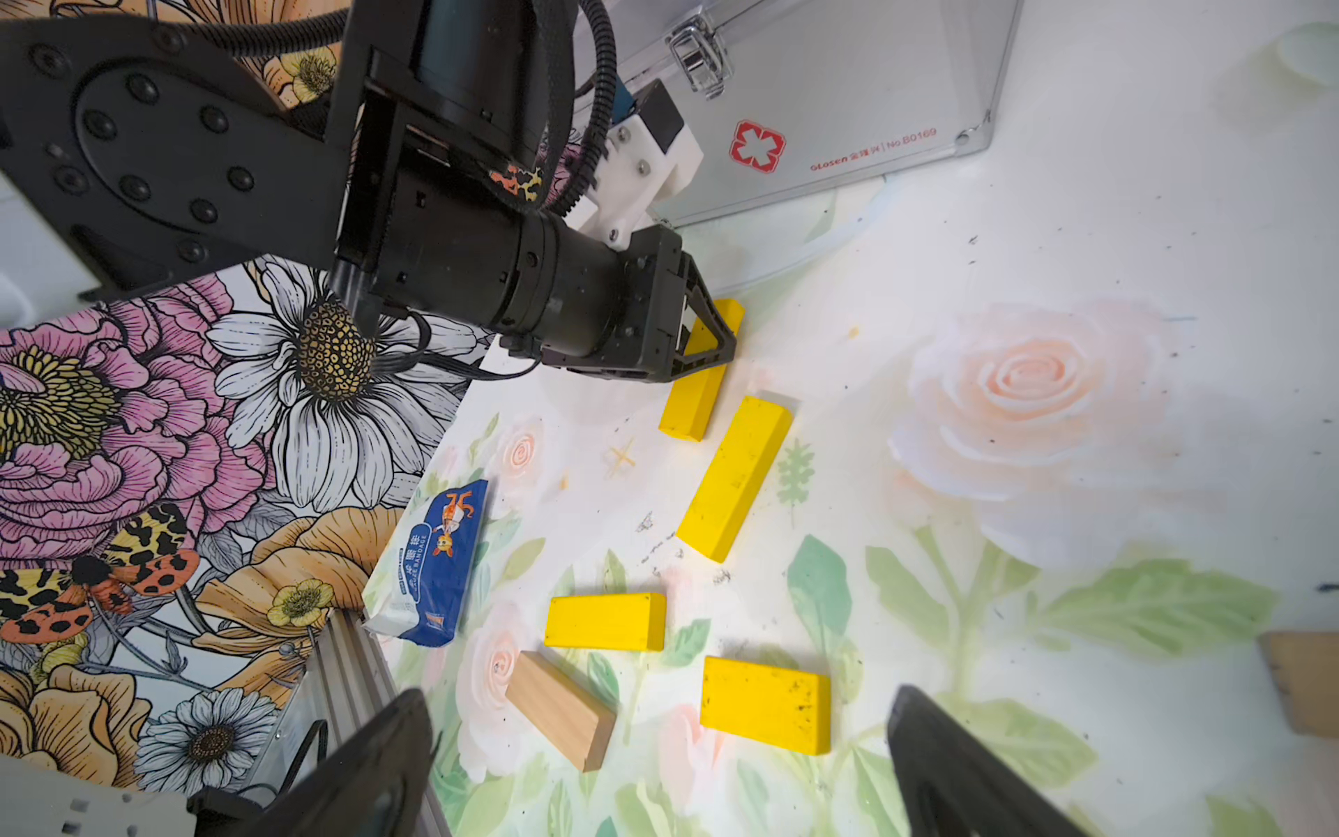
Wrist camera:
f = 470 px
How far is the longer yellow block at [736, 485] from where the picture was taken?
About 27.2 centimeters.

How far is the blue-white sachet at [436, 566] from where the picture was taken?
About 42.5 centimeters.

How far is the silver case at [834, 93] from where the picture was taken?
About 26.8 centimeters.

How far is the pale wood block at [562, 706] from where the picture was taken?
About 29.3 centimeters.

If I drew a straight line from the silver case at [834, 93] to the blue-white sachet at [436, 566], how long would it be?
Approximately 44.8 centimeters.

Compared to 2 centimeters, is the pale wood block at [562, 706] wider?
yes

